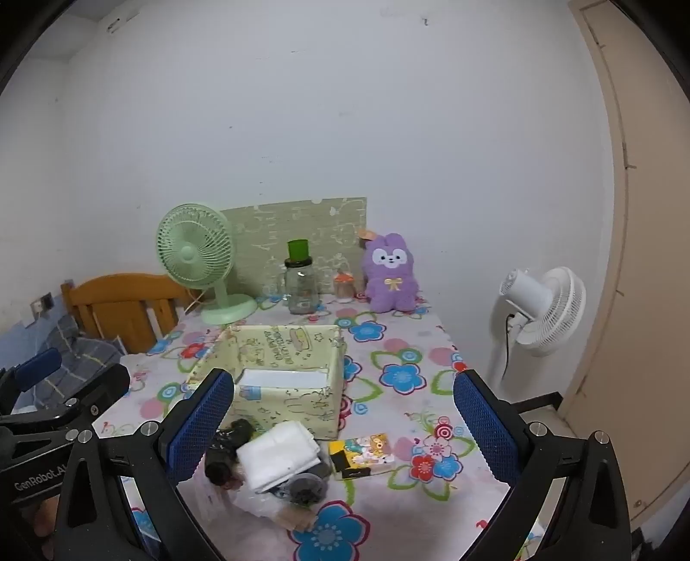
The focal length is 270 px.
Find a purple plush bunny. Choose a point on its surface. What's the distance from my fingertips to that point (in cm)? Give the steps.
Where the fingertips would meet: at (345, 368), depth ≈ 12.9 cm
Purple plush bunny: at (387, 263), depth ≈ 66.9 cm
Ahead = object depth - fingertip depth = 66.9 - 12.9 = 54.0 cm
Right of the fingertips ≈ 11.1 cm
Down from the fingertips ≈ -11.7 cm
Distance = √(ahead² + right² + down²) = √(54.0² + 11.1² + (-11.7)²) = 56.4 cm
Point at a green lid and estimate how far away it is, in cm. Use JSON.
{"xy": [298, 248], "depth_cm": 63.4}
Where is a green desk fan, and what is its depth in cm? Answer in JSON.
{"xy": [195, 244], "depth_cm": 52.8}
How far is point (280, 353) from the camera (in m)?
0.43
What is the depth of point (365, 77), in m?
0.56
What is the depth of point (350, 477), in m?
0.26
